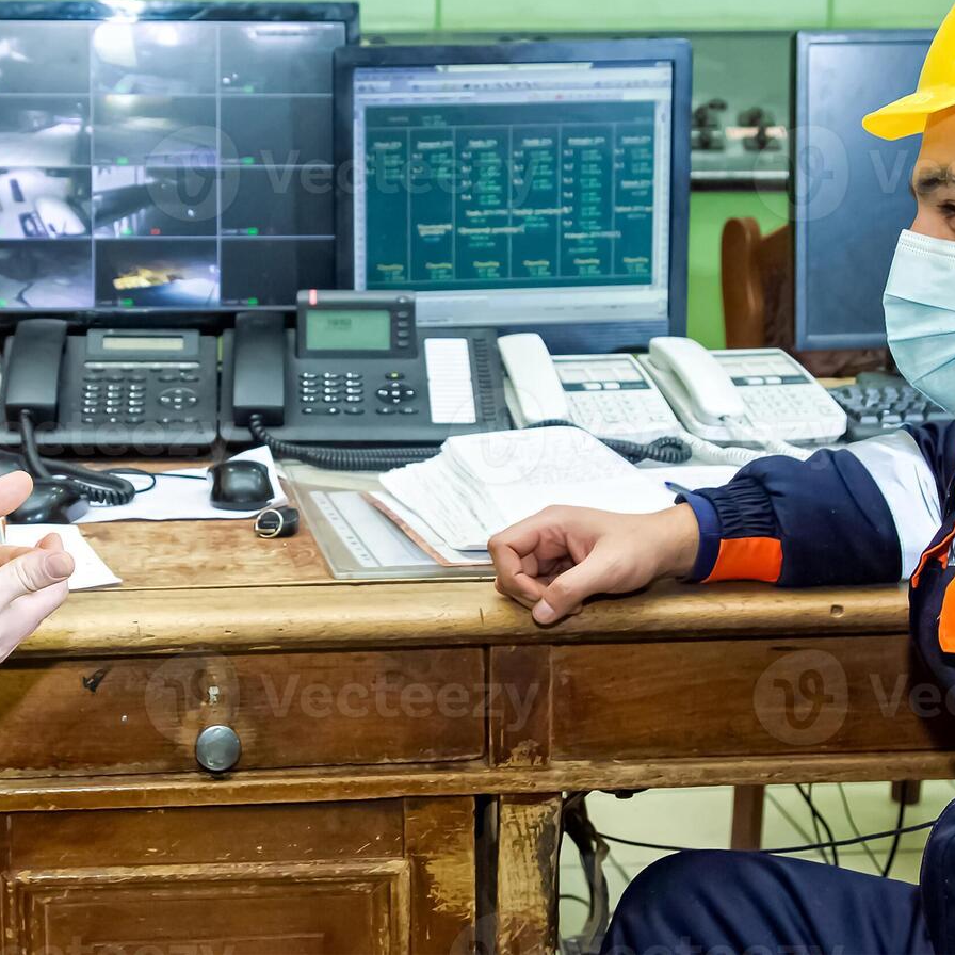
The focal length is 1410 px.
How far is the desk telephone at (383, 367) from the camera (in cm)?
156.7
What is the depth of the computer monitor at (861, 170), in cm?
164.6
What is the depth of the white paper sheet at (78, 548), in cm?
116.3
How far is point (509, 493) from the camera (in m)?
1.277
